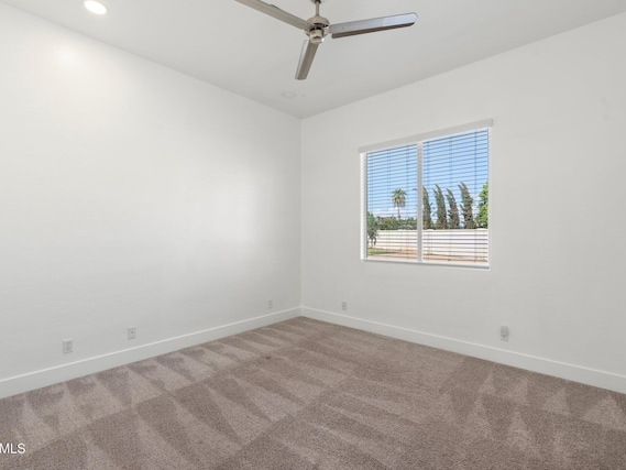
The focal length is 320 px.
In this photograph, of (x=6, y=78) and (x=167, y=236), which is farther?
(x=167, y=236)

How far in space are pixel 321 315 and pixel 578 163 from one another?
321 cm

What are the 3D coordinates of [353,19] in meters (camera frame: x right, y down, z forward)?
(0.32, -1.70, 2.53)

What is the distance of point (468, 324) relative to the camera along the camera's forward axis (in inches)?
130

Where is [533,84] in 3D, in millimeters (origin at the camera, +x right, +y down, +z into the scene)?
(1954, -1344, 2935)

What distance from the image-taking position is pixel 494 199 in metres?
3.16

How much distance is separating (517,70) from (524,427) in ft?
9.57

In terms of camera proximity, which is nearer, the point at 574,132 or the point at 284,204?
the point at 574,132

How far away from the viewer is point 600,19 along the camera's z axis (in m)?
2.63

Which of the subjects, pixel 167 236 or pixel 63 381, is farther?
pixel 167 236

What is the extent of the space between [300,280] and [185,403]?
2.67 metres

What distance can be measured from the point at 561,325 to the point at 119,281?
12.9ft

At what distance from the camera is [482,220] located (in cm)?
329

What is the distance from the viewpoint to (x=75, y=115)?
2.60 m

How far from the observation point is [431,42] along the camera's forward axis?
9.33 feet

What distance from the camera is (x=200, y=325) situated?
3.51 meters

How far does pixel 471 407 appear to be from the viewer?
7.58 feet

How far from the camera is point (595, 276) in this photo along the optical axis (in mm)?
2691

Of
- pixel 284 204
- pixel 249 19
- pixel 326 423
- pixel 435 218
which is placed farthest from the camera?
pixel 284 204

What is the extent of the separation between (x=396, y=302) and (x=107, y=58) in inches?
151

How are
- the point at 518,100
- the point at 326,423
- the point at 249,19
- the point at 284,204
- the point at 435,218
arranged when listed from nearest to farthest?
the point at 326,423
the point at 249,19
the point at 518,100
the point at 435,218
the point at 284,204

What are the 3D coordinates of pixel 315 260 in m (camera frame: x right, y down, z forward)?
(0.02, 0.37, 4.60)

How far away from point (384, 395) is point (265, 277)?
2.25 metres
